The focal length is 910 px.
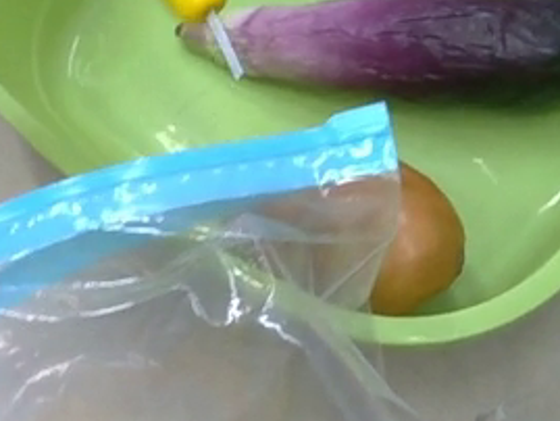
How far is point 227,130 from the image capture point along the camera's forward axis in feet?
1.296

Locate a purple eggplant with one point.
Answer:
[425,40]

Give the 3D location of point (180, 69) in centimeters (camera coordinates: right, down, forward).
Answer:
(-4.6, -6.3, 41.0)

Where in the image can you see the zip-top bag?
[113, 382]

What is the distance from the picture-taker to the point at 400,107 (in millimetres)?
389

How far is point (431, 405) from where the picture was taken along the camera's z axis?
1.123ft

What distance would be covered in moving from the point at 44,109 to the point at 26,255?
8.14 inches

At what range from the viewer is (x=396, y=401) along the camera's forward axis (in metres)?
0.340

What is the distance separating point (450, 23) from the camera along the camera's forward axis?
13.87 inches

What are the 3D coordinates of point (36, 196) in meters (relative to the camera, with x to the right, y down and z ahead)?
(-0.055, -0.003, 0.198)

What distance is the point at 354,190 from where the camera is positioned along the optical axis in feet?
0.731

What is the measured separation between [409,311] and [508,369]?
0.190 feet

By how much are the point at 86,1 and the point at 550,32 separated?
204 mm

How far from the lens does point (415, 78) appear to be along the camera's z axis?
0.359m

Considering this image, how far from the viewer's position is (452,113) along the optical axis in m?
0.384
